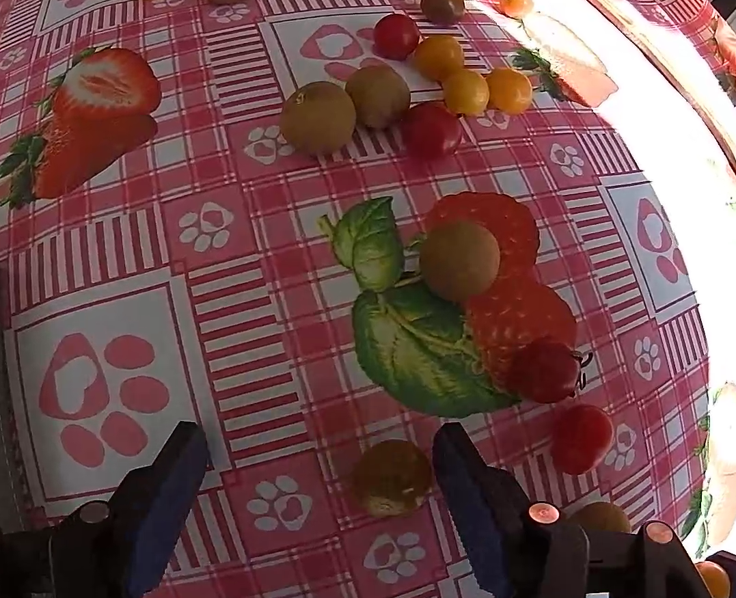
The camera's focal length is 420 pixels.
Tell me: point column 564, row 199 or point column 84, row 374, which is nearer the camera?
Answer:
point column 84, row 374
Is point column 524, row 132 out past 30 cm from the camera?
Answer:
no
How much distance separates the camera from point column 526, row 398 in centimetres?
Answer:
12.9 cm
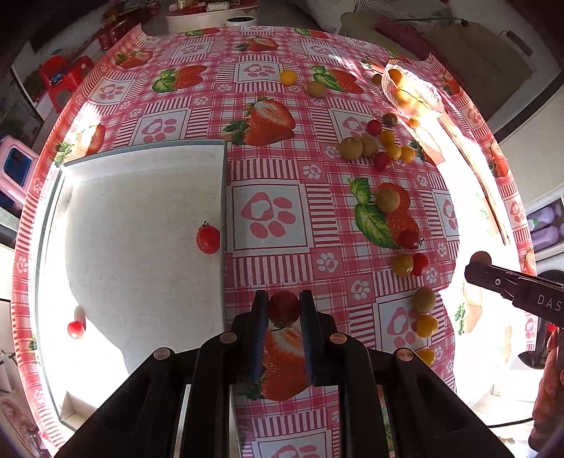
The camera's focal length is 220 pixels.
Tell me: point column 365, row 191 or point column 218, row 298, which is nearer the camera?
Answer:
point column 218, row 298
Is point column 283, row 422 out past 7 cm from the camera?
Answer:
yes
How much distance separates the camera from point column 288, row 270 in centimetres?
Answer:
18.1 cm
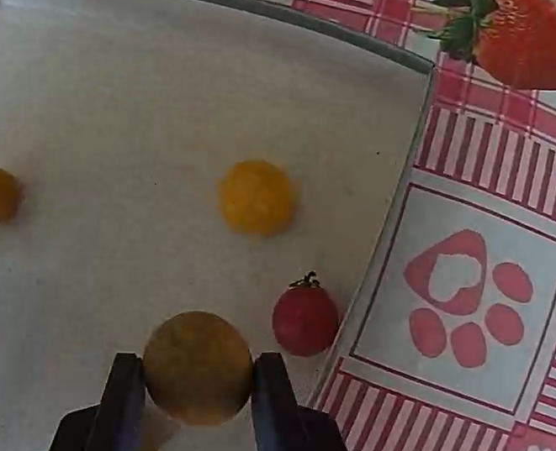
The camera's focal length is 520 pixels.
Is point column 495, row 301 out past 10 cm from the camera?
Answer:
yes
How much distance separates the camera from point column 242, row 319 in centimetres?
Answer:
17.0 cm
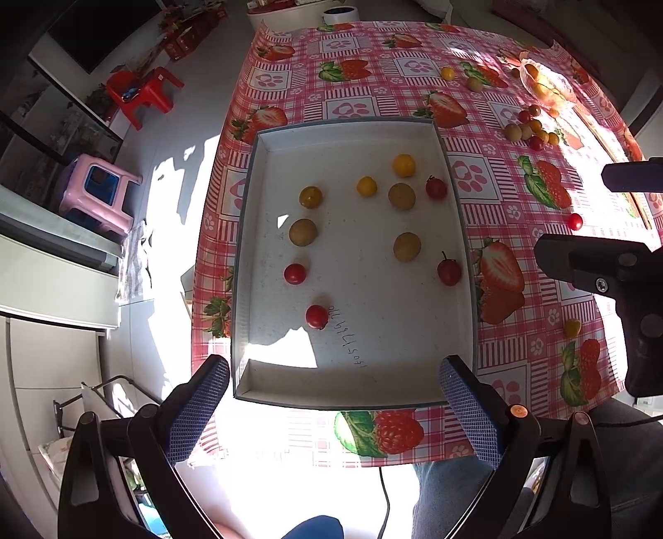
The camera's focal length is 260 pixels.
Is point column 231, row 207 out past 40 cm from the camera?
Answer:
no
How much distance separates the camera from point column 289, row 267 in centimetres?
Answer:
23.0 cm
